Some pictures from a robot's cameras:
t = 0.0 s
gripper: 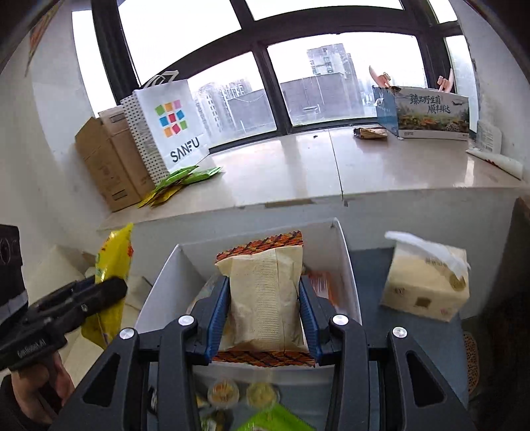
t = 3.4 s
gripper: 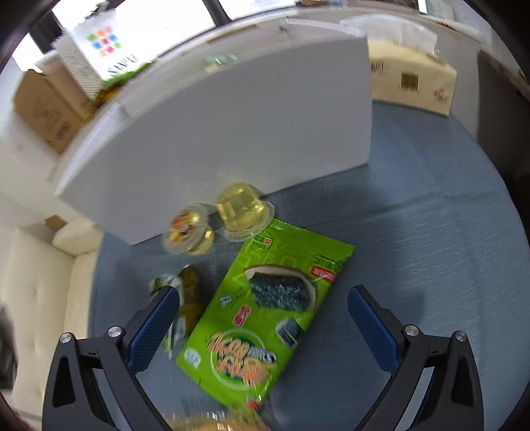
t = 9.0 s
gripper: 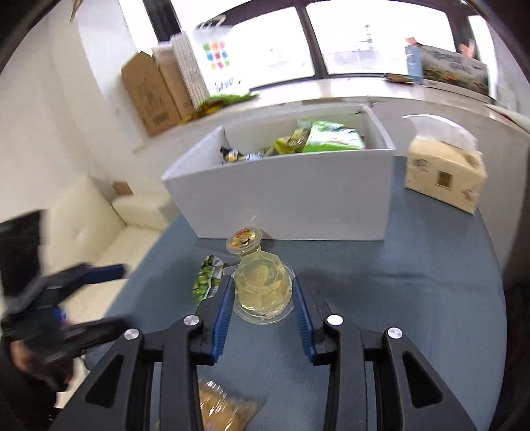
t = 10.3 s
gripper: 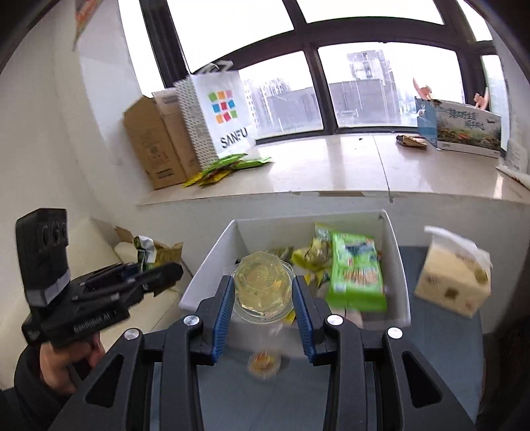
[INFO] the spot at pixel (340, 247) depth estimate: 0.282 meters
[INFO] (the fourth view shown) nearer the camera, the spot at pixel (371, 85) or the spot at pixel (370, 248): the spot at pixel (370, 248)
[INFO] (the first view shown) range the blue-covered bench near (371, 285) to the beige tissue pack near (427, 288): 0.119 meters
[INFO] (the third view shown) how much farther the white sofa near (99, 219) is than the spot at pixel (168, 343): 0.894 meters
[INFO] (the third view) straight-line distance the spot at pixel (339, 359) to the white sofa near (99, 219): 1.362 meters
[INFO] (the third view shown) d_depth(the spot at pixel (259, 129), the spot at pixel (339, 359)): 0.317 meters
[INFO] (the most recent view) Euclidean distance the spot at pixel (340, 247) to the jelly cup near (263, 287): 0.209 meters
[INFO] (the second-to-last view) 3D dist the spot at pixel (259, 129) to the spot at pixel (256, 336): 0.358 meters
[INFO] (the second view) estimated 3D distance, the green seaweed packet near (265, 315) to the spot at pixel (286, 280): 0.027 meters
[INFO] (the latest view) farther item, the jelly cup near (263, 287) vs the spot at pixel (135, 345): the jelly cup near (263, 287)
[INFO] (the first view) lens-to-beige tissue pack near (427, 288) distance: 0.191 meters
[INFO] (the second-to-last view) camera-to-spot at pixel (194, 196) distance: 0.266 meters
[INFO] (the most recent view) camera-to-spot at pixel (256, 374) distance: 0.231 meters
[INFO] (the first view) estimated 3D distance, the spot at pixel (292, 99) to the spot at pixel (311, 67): 0.168 meters
